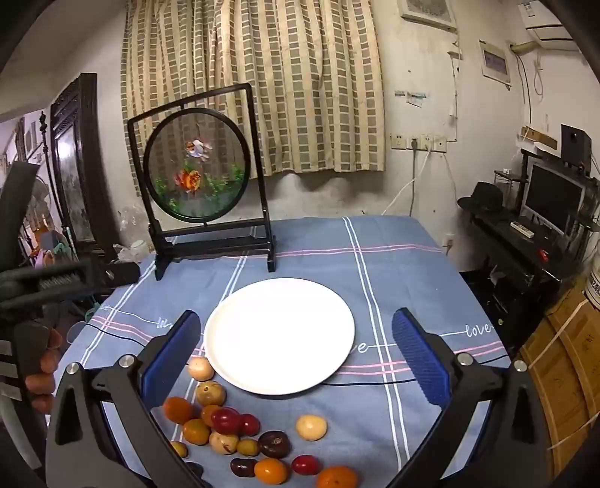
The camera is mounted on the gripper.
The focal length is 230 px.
Which is nearer in depth, the point at x=347, y=295 or the point at x=273, y=68?
point at x=347, y=295
Tell me how much more distant the point at x=393, y=233 is than the point at x=336, y=404. [inches] Number only.
14.2
I want to know how far the point at x=347, y=295 is from the point at x=273, y=68. [inches] Number only.
41.3
What's the camera depth reading for the point at x=260, y=84 in inches? Number only.
34.4
When you look at this picture and think about how far things are from the camera, which would you say is nearer, the point at x=415, y=190 or the point at x=426, y=125?
point at x=426, y=125
How much distance lies between the point at x=426, y=125 and the point at x=260, y=84, point to point in inches? Number only.
33.9
